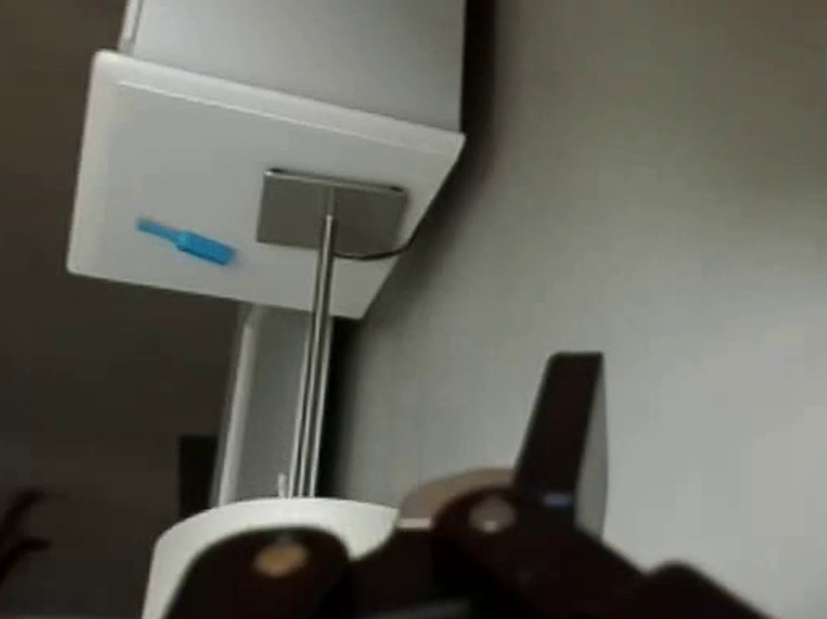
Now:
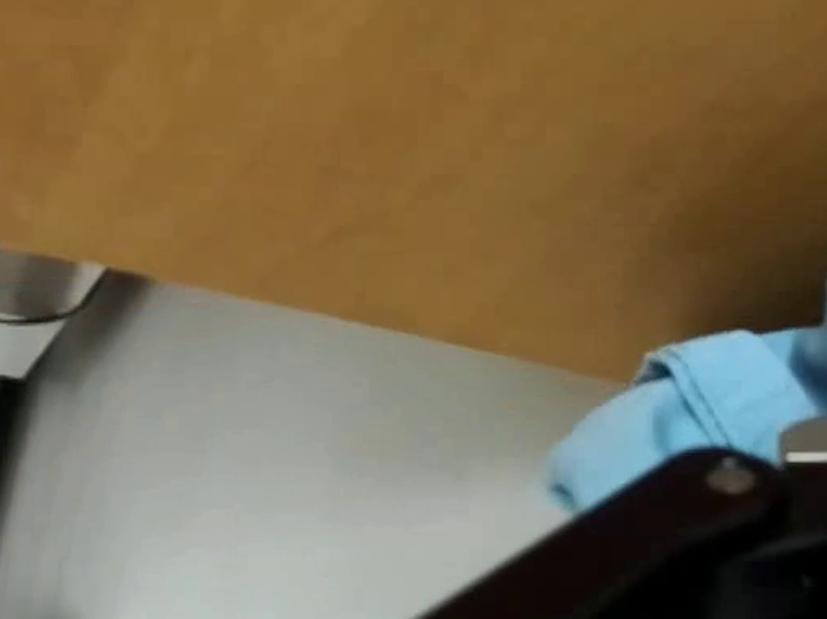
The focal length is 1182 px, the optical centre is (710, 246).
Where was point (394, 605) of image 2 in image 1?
[769, 394]
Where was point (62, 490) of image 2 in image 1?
[405, 411]
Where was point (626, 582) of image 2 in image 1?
on the gripper
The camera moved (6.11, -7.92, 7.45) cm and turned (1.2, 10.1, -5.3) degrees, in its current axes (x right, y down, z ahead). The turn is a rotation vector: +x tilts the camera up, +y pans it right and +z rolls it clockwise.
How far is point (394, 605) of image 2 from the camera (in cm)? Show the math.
Same point in image 1: (769, 394)
Lens distortion: small
Corrected for the turn = (769, 394) rotated by (-1.2, -10.1, 5.3) degrees = (545, 416)
Parallax in y = 416 - 605 = -189 px
Pixels from centre = 416 - 246 = 170 px
Depth = (focal length × move down - pixels from centre × move ahead) / parallax = (1182 × (-7.92) - 170 × 7.45) / (-189) = (-9361.44 - 1266.5) / (-189) = -10627.94 / (-189) = 56.2 cm
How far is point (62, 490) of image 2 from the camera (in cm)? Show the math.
Same point in image 1: (405, 411)
Lens distortion: small
Corrected for the turn = (405, 411) rotated by (-1.2, -10.1, 5.3) degrees = (152, 407)
Parallax in x = 152 - 62 = 90 px
Pixels from centre = 152 - 710 = -558 px
Depth = (focal length × move right - pixels from centre × move ahead) / parallax = (1182 × 6.11 - (-558) × 7.45) / 90 = (7222.02 - (-4157.1)) / 90 = 11379.12 / 90 = 126.4 cm
